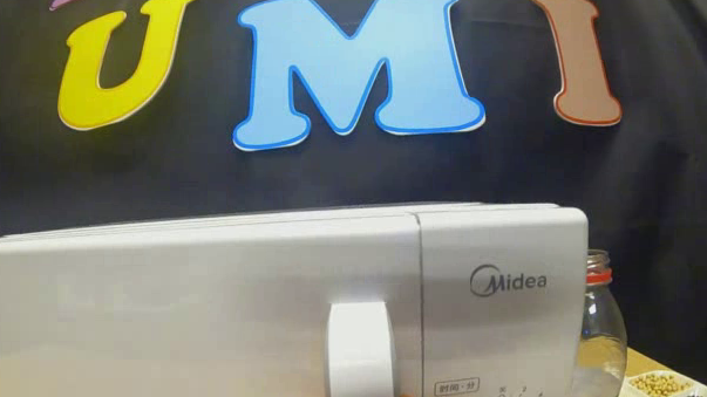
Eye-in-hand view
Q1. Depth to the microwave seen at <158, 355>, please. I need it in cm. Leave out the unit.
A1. 13.5

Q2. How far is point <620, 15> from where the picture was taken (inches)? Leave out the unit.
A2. 19.9

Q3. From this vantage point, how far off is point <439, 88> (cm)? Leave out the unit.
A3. 50.0

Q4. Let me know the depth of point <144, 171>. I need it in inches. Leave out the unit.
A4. 21.0

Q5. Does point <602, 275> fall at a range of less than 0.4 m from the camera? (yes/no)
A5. yes

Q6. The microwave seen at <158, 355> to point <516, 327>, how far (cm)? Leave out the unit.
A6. 14.9

